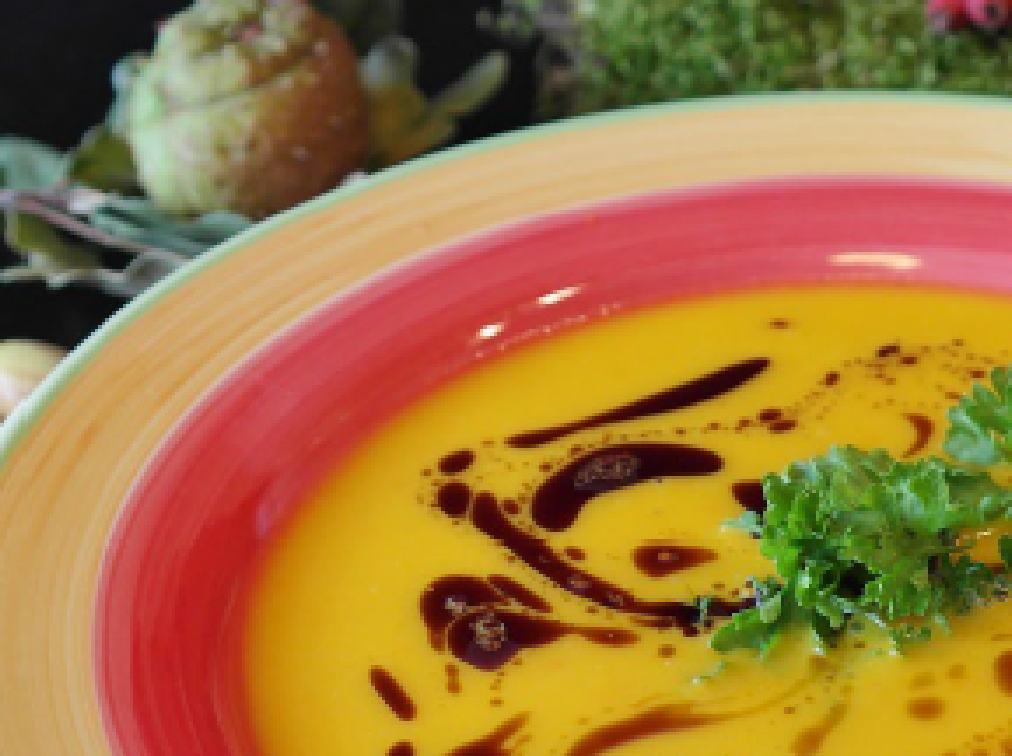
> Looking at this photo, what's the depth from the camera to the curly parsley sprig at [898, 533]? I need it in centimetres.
Roughly 45.6 centimetres from the viewpoint.
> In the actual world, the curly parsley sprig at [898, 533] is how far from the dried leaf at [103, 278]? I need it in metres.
Around 0.189 metres, point to point.
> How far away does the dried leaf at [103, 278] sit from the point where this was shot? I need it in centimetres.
Estimated at 57.9 centimetres.
